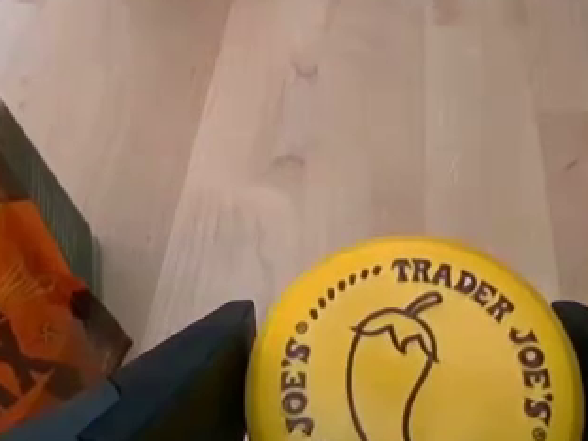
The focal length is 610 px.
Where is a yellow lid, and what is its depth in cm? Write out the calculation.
Position in the image: (413, 394)
Endpoints: (247, 399), (581, 399)
Apparent size = 581 - 247 = 334 px
Actual size ≈ 4.6 cm
Distance = focal length * actual size / apparent size = 610 * 4.6 / 334 = 8.4 cm
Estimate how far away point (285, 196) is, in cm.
23.7
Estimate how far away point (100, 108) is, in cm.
26.5
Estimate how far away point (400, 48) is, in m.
0.28
